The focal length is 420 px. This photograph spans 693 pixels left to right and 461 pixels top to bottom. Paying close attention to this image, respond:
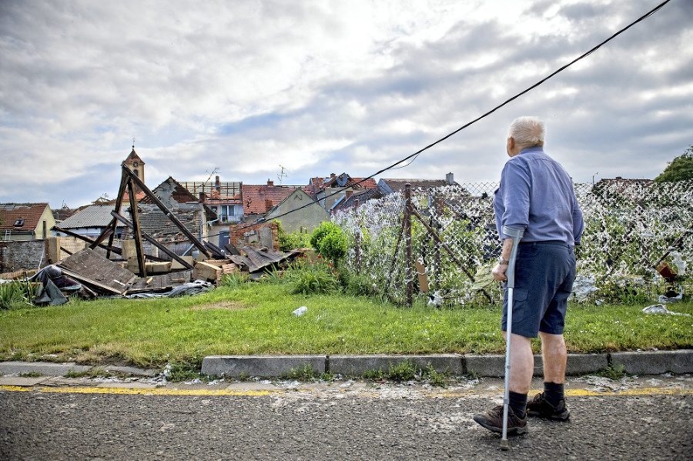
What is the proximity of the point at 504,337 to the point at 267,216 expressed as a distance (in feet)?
155

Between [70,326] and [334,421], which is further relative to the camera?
[70,326]

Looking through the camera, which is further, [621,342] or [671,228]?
[671,228]

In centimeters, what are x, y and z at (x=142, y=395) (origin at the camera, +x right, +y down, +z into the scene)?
(-182, 148, 373)

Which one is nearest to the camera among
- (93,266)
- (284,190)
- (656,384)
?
(656,384)

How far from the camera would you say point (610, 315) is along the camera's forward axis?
5590mm

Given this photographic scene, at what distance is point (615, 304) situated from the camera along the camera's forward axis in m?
6.57

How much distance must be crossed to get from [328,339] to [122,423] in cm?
217

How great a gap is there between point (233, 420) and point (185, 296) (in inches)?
270

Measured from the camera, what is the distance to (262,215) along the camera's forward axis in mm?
57031

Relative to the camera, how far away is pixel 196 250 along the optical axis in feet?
48.4

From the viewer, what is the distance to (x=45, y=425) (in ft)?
10.2

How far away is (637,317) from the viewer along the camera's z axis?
539cm

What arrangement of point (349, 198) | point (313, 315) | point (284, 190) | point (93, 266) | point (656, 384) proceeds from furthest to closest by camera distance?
point (284, 190) > point (349, 198) > point (93, 266) > point (313, 315) > point (656, 384)

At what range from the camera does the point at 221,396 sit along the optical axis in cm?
364

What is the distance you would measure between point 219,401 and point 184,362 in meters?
1.08

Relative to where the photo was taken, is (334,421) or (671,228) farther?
(671,228)

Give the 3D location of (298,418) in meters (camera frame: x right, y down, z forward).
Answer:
(-0.36, 1.40, 3.12)

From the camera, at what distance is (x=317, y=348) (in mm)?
4457

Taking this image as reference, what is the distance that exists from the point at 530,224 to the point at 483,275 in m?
3.43

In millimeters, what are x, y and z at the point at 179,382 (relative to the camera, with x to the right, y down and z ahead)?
(-1646, 1505, 4129)

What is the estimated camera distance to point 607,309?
6.08 metres

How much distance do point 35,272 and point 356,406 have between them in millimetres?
10758
